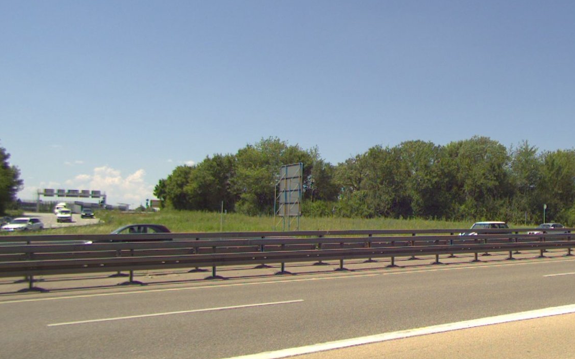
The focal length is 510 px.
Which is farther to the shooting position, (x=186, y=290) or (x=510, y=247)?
(x=510, y=247)

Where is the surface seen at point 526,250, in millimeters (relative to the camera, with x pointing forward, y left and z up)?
(19719, -9956, -2822)

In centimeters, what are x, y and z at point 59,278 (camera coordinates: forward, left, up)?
(1271, 522, -225)

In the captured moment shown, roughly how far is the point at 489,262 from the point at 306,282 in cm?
723

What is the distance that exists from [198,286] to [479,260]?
383 inches

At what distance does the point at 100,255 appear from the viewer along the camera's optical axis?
12299mm

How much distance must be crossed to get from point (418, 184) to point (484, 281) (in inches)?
2673

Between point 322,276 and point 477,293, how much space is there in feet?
15.0

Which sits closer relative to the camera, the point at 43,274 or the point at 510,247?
the point at 43,274

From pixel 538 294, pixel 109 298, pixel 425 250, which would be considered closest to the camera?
pixel 538 294

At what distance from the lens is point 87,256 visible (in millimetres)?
12192

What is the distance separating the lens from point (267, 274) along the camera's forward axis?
13.5 m

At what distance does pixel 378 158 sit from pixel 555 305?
71875 mm

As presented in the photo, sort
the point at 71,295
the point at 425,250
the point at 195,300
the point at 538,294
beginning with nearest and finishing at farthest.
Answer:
the point at 538,294, the point at 195,300, the point at 71,295, the point at 425,250

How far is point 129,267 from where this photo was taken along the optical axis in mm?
12914

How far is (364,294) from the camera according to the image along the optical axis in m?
9.05

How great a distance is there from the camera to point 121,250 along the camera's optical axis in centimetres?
1447

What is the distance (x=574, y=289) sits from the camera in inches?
339

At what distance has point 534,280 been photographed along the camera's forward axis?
33.5 feet

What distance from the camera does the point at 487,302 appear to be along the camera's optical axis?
24.0ft

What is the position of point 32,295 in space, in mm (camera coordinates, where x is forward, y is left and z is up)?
(10613, 4844, -2173)

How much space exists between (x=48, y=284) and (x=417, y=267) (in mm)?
9148

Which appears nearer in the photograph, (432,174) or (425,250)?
(425,250)
